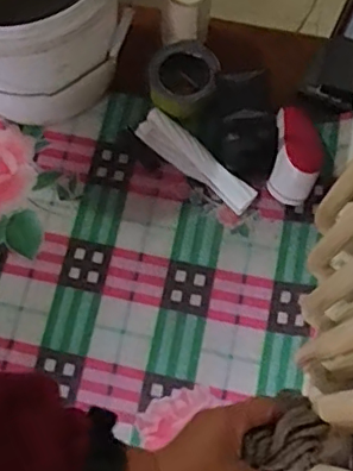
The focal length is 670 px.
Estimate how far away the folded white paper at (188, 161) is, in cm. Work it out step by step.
Opposite edges: (144, 120), (252, 204)
Physical span ~ 19.3 cm
Span in pixels = sqrt((252 - 144)**2 + (204 - 120)**2) = 137 px
Distance = focal length * physical span / span in pixels = 670 * 19.3 / 137 = 94.4 cm
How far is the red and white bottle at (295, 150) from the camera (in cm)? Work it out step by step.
Opposite edges: (301, 109), (286, 206)
Physical span ~ 12.9 cm
Span in pixels = sqrt((301 - 286)**2 + (206 - 109)**2) = 98 px
Distance = focal length * physical span / span in pixels = 670 * 12.9 / 98 = 88.2 cm
